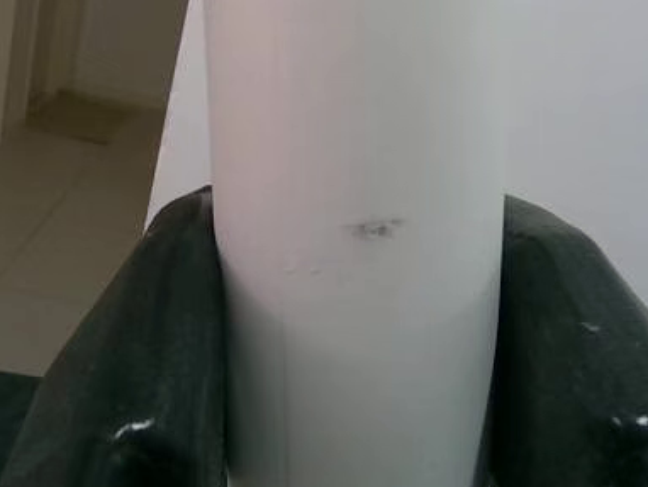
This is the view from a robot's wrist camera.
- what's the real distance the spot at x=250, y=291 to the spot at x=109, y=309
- 0.014 metres.
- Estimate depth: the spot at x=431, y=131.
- 0.065 metres.
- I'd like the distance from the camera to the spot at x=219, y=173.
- 0.072 metres.
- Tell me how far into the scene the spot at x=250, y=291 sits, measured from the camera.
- 0.070 metres.
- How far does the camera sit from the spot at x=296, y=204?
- 0.065 metres.
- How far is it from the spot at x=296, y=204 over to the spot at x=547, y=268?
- 0.026 metres.
